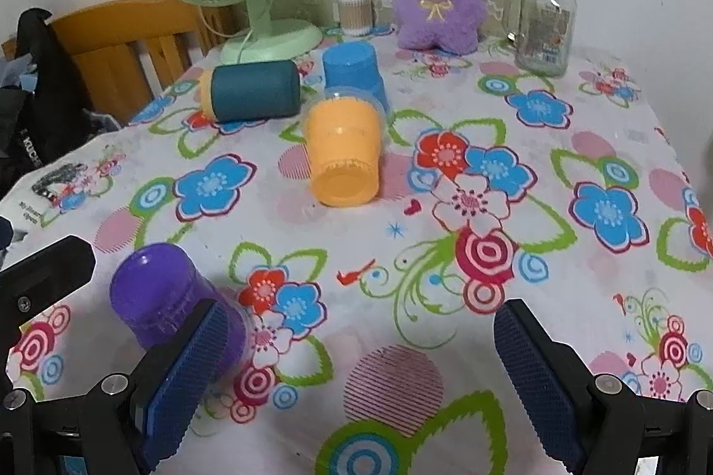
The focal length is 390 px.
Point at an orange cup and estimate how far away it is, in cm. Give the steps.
Location: (344, 128)
Endpoints: (338, 207), (345, 90)
Apparent span = √((345 − 338)² + (207 − 90)²) = 117 px
Actual span ≈ 9.7 cm
Distance from the camera = focal length × actual span ÷ apparent span = 390 × 9.7 ÷ 117 = 32.3 cm
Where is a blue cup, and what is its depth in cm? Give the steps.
Location: (351, 63)
Endpoints: (325, 85), (380, 74)
Apparent span = √((380 − 325)² + (85 − 74)²) = 56 px
Actual span ≈ 5.4 cm
Distance from the camera = focal length × actual span ÷ apparent span = 390 × 5.4 ÷ 56 = 37.6 cm
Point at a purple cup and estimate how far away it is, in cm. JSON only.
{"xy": [159, 285], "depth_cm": 17.6}
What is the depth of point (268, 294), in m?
0.264
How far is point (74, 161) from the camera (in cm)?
59.1
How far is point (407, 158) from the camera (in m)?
0.359
